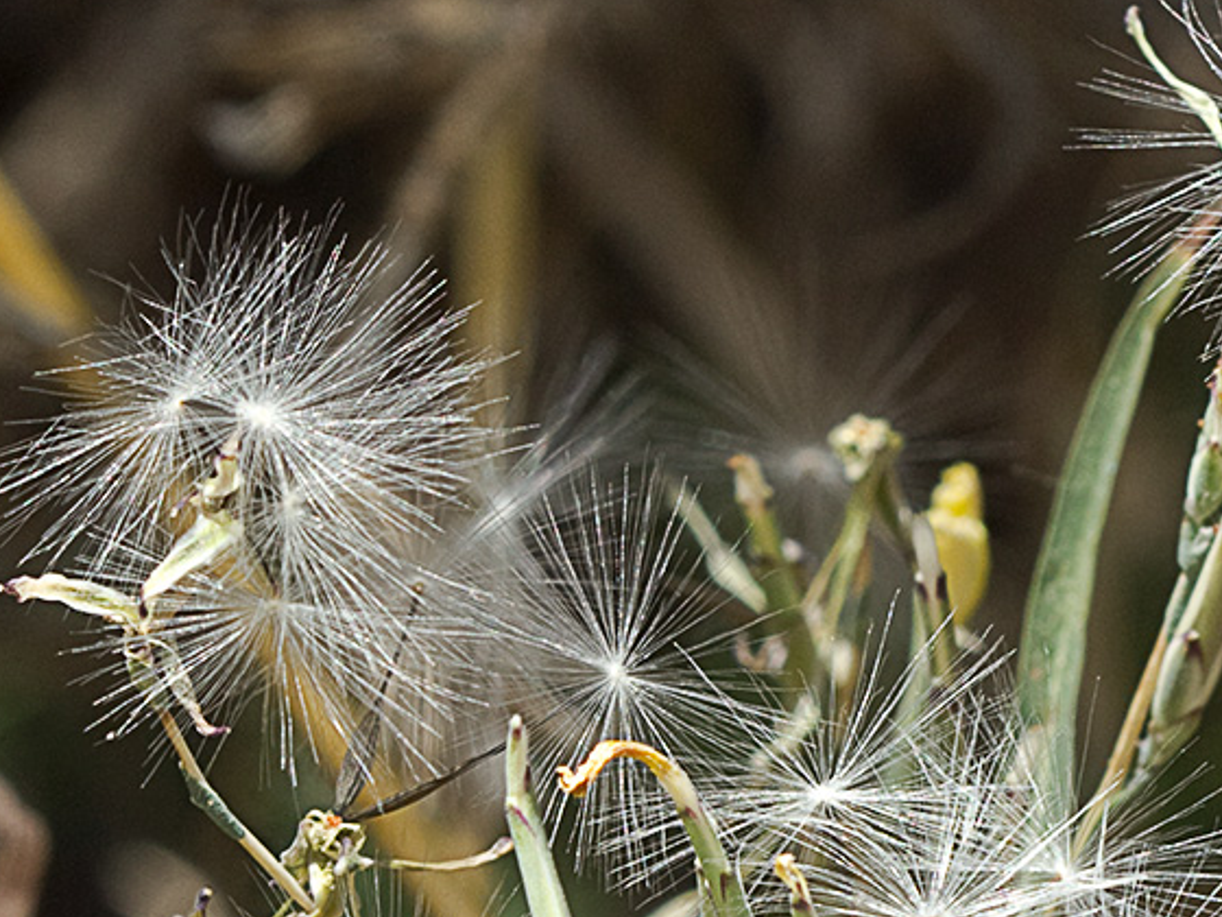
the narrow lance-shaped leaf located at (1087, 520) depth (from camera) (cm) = 14.5
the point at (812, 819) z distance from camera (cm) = 13.0
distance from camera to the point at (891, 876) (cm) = 13.0
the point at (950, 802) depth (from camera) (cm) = 13.0
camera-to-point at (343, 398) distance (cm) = 13.6
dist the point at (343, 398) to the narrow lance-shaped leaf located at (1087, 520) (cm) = 3.6
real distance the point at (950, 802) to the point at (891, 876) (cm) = 0.4
